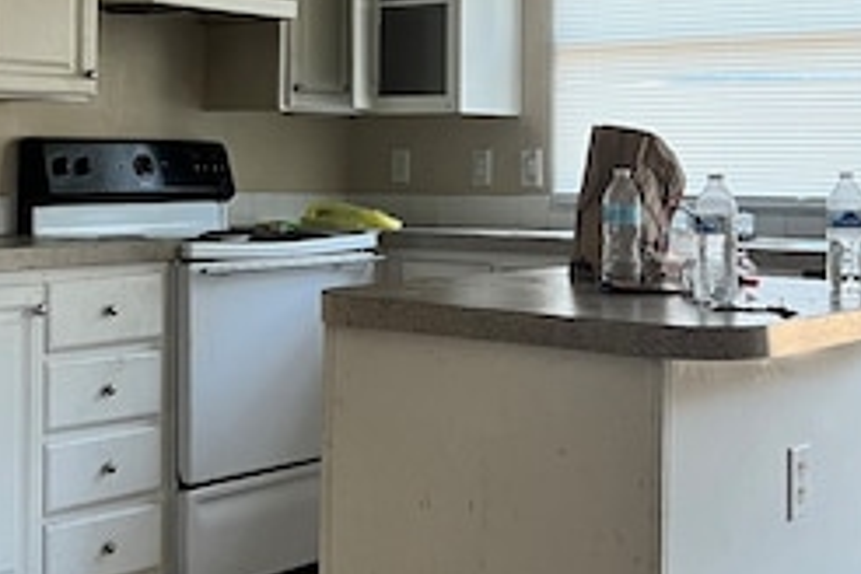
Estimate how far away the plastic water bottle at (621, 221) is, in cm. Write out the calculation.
Opposite edges: (622, 168), (621, 289)
True size: about 20.7 cm
Size in pixels = sqrt((622 - 621)^2 + (289 - 168)^2) = 121 px
Focal length: about 1590 px
Distance = focal length * true size / size in pixels = 1590 * 20.7 / 121 = 272.0 cm
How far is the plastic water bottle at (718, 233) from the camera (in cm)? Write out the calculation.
Opposite edges: (716, 173), (715, 308)
True size: about 21.7 cm
Size in pixels = sqrt((716 - 715)^2 + (308 - 173)^2) = 135 px
Distance = focal length * true size / size in pixels = 1590 * 21.7 / 135 = 255.6 cm
